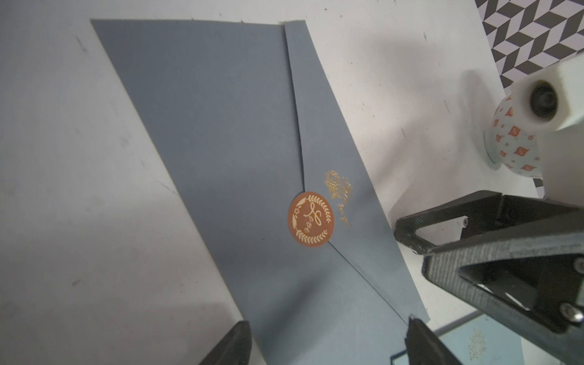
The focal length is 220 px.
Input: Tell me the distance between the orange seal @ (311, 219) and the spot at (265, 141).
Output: roughly 5.1 cm
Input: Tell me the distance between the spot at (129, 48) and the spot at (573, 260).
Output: roughly 21.9 cm
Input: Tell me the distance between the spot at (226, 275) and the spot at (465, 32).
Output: roughly 43.0 cm
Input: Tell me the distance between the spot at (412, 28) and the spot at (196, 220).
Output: roughly 28.2 cm
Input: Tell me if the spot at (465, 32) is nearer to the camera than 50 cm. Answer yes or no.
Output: yes
